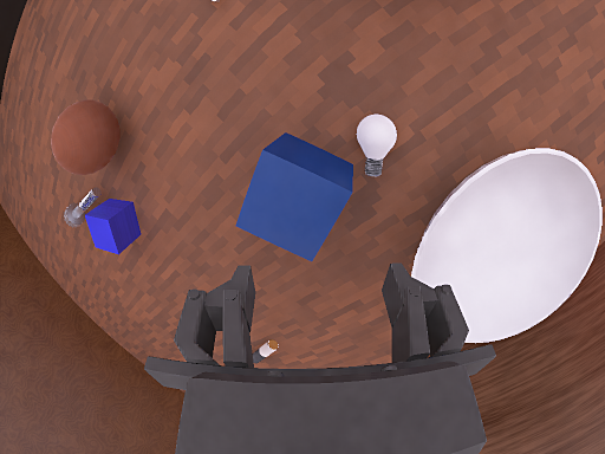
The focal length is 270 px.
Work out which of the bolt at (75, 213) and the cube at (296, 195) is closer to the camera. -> cube
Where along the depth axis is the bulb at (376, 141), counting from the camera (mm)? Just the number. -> 153
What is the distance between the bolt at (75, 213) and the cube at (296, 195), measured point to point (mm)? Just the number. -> 282
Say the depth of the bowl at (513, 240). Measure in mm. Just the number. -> 186
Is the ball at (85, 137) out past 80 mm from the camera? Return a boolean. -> True
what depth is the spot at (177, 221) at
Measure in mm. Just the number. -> 243
